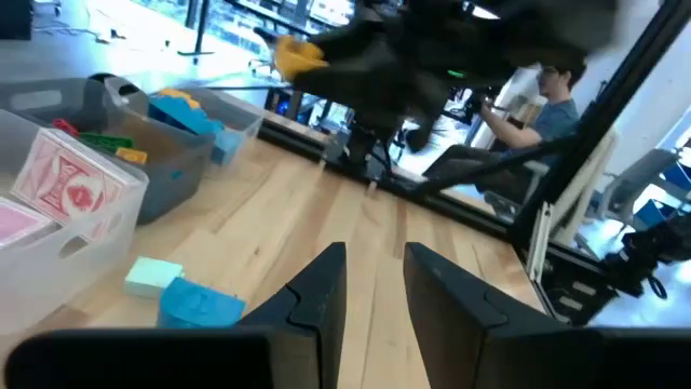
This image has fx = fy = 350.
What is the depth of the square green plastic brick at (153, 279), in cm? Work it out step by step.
Real span: about 3.4 cm
Edges: (150, 297), (157, 260)
Apparent span = sqrt((157 - 150)^2 + (297 - 260)^2) = 38 px
Depth = focal length * real span / apparent span = 350 * 3.4 / 38 = 31.3 cm
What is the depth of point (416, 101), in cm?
25.4
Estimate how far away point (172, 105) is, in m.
0.499
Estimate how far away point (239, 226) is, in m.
0.438
